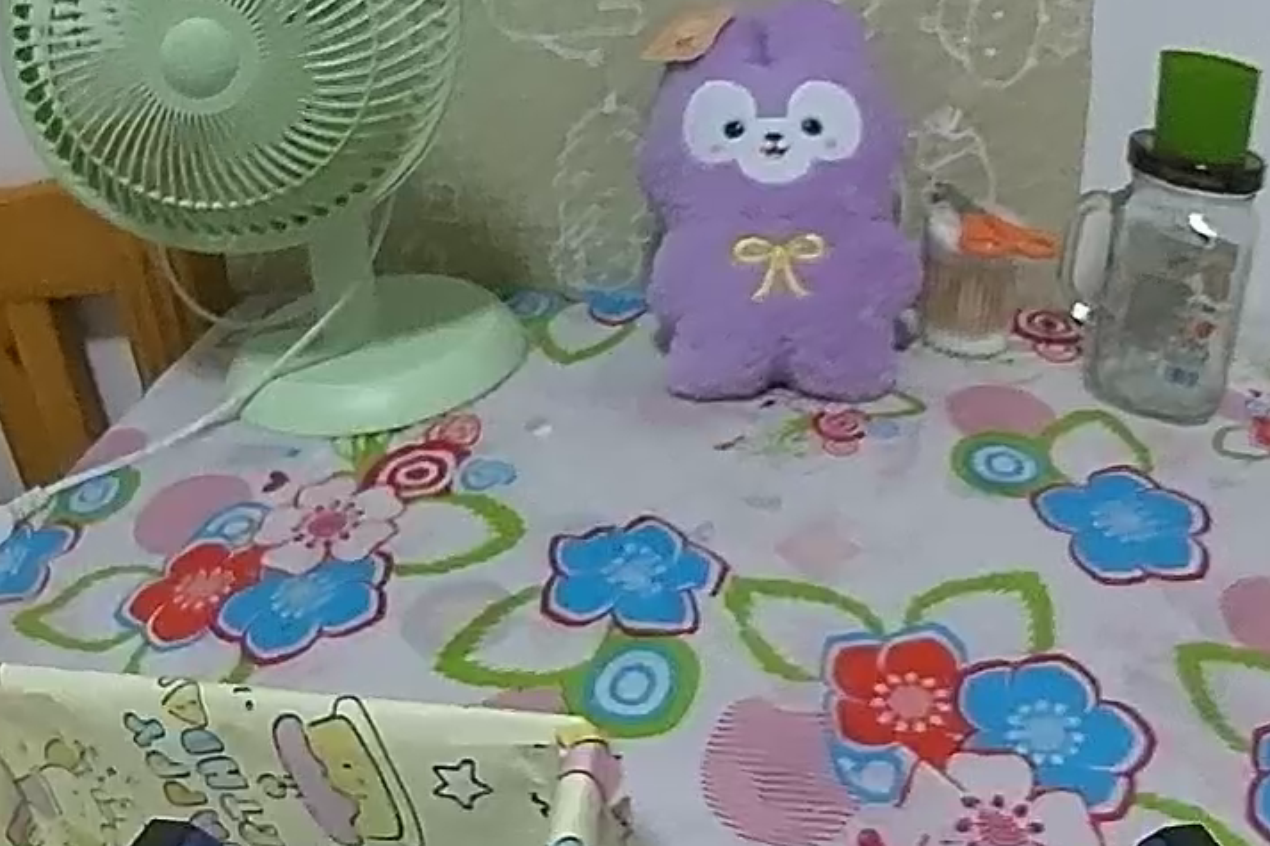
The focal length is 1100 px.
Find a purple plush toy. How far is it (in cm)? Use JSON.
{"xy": [786, 271], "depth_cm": 53.0}
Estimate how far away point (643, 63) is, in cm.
60.9
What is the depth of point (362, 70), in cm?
41.9
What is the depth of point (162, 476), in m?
0.523
